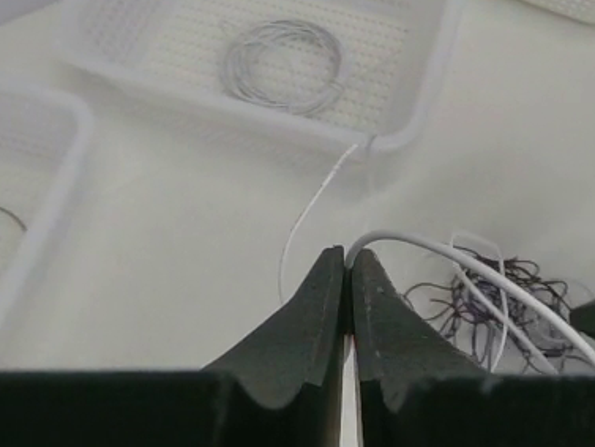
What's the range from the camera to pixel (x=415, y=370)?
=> 3.0 in.
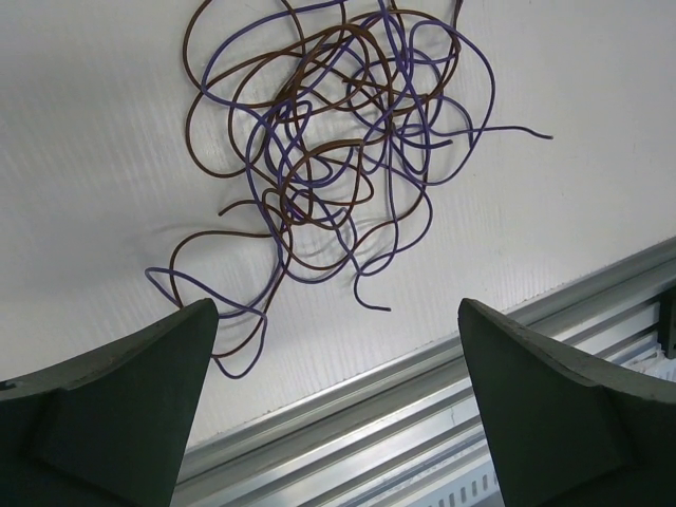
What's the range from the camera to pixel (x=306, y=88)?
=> 7.9 in.
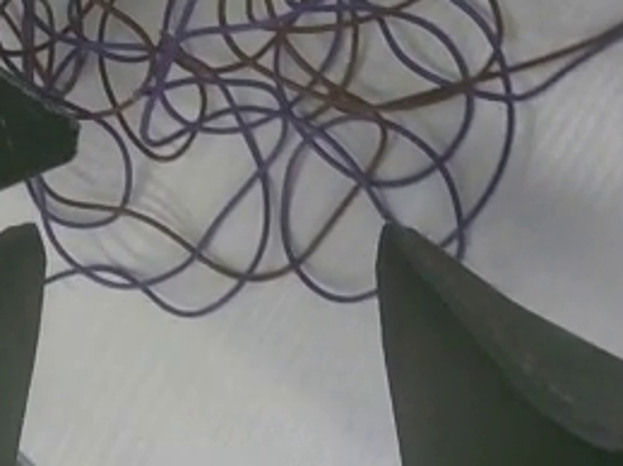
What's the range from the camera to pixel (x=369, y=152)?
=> 9.7 in.
